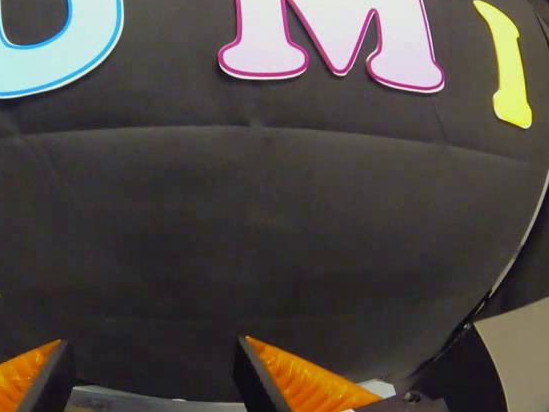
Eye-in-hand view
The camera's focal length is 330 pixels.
1. Pixel (x=194, y=368) is further than pixel (x=169, y=310) by how much?
(a) 42 millimetres (b) 88 millimetres (c) 186 millimetres (d) 392 millimetres
b
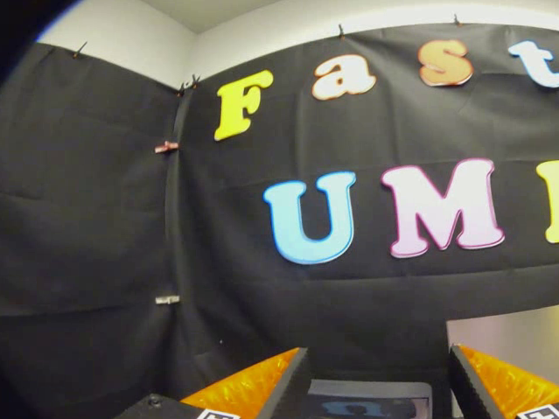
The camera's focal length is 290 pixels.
2. Pixel (x=198, y=376) is further than pixel (x=474, y=136) by how much?
(a) 658 millimetres (b) 1221 millimetres (c) 354 millimetres (d) 191 millimetres
c
